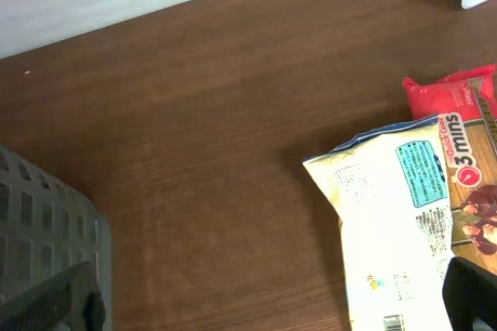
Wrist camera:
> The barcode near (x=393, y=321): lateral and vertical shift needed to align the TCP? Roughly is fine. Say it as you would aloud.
Right eleven centimetres, then down nineteen centimetres
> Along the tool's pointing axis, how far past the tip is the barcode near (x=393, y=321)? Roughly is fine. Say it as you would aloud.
Fourteen centimetres
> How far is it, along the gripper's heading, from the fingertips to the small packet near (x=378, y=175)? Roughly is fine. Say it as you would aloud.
Twenty-one centimetres
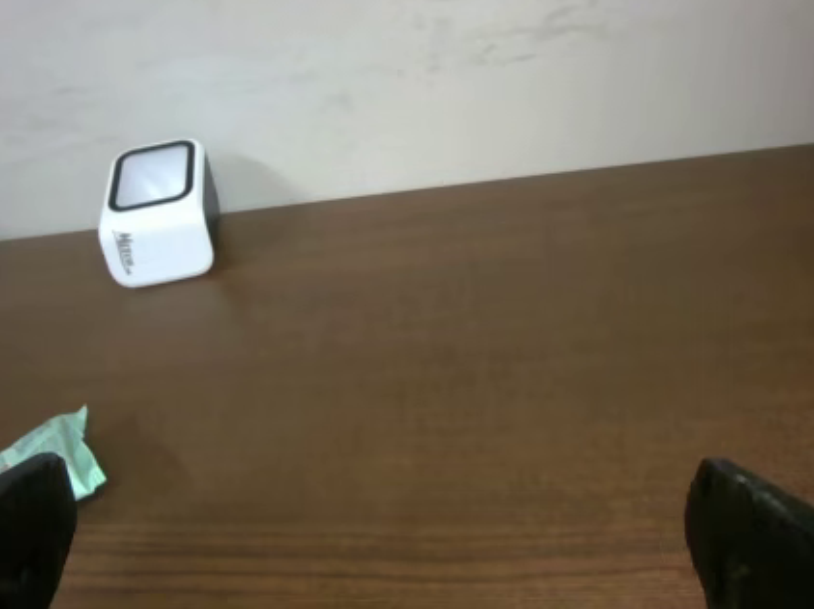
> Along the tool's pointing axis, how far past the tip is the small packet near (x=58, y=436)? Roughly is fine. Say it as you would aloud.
Nineteen centimetres
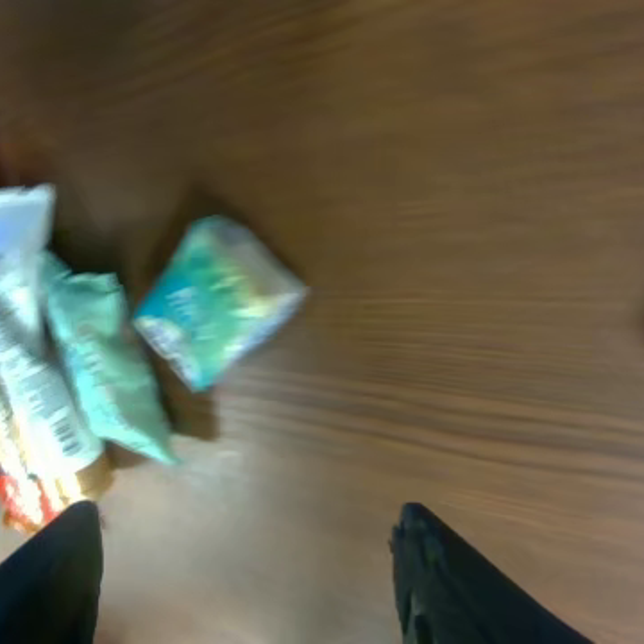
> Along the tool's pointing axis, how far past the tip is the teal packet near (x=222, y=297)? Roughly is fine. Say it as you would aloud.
Sixteen centimetres
